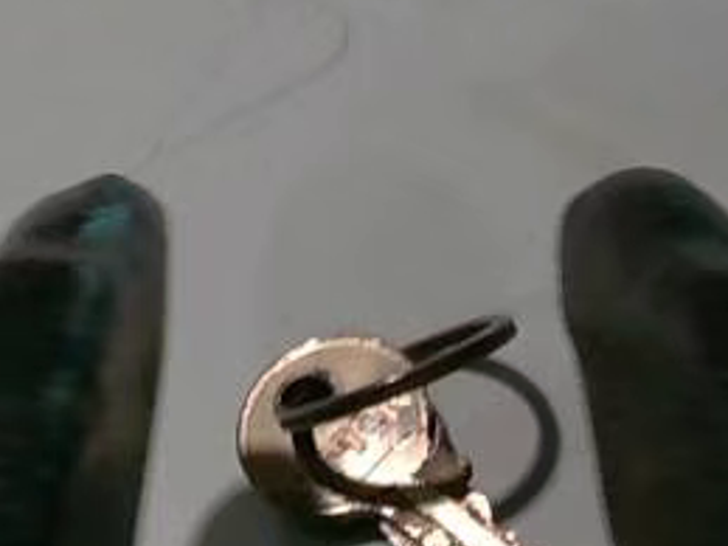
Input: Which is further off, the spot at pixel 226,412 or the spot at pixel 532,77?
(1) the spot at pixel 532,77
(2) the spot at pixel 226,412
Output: 1
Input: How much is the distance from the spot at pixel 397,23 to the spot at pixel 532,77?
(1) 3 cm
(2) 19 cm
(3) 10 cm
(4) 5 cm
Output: 1
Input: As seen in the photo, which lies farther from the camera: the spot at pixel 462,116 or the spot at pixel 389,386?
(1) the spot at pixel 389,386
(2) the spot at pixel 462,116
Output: 2
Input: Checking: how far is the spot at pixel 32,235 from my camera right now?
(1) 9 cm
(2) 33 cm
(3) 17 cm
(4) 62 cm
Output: 1
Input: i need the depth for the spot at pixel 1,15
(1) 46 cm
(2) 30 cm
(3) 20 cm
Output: 3
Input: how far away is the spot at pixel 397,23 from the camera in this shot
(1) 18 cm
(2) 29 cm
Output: 1
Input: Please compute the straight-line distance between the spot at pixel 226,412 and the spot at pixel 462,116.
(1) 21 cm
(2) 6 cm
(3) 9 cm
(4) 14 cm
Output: 2
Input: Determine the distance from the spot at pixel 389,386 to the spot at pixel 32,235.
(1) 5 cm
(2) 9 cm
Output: 1
